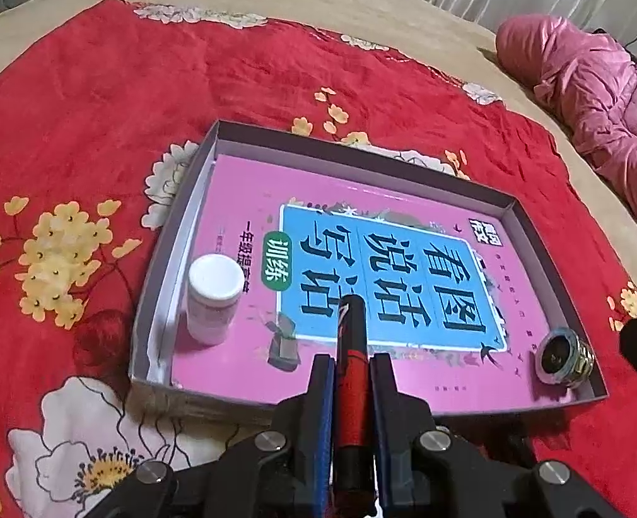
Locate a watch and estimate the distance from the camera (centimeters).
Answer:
(564, 361), 22.6 centimeters

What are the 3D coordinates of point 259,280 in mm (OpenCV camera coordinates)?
(-37, 13, 242)

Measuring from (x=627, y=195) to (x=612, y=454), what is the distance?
25.39 inches

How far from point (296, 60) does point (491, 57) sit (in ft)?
2.83

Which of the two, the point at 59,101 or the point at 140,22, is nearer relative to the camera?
the point at 59,101

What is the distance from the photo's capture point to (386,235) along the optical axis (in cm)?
30.4

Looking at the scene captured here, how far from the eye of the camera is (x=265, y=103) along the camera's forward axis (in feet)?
1.19

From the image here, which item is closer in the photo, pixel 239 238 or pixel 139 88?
pixel 239 238

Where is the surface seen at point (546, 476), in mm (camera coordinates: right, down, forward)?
(42, 42, 56)

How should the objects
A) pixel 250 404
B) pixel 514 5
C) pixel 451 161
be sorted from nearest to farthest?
pixel 250 404 < pixel 451 161 < pixel 514 5

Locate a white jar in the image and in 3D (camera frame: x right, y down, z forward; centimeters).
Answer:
(214,292), at (-4.8, 1.5, 17.2)

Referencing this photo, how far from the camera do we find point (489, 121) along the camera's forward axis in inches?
21.57

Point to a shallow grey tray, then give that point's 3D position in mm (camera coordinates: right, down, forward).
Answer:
[157,292], at (-87, 18, 196)

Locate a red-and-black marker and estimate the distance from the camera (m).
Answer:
[354,393], 0.103 m

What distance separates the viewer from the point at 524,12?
2.17 m

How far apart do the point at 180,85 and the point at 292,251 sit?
0.24m

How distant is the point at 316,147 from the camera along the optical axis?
32.2 cm

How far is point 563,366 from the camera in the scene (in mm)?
223

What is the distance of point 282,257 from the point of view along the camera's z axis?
0.26 metres

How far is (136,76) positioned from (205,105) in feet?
0.32

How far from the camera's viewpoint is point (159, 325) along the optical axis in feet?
0.64

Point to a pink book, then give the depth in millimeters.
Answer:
(245, 191), 293 millimeters
